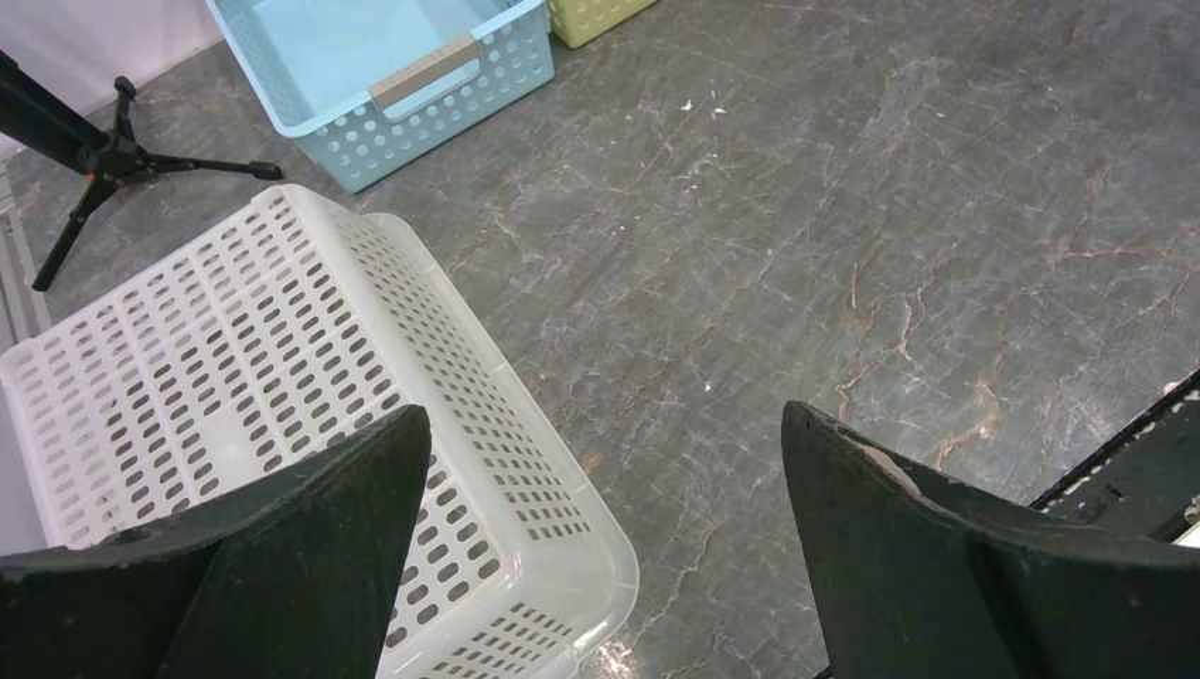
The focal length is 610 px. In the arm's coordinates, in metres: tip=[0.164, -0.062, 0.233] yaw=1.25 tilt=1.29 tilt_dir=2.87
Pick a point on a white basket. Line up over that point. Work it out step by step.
White basket: at (297, 326)
Spot straight below the gripper: (666, 525)
Offset right in the picture ≈ -0.181 m
Offset up in the picture ≈ 0.092 m
Picture right, in the arm's axes = (cos(yaw), sin(yaw)) = (cos(1.25), sin(1.25)) = (0.315, 0.949)
Picture up, in the arm's axes = (-sin(yaw), cos(yaw)) = (-0.949, 0.315)
Move = offset right × picture right + offset up × picture up = -0.181 × (0.315, 0.949) + 0.092 × (-0.949, 0.315) = (-0.144, -0.143) m
Target = tip + move = (0.164, -0.062) + (-0.144, -0.143) = (0.020, -0.205) m
Distance to move = √((-0.144)² + (-0.143)²) = 0.203 m
Already lined up (within 0.02 m)? 0.203 ≥ 0.02, so no
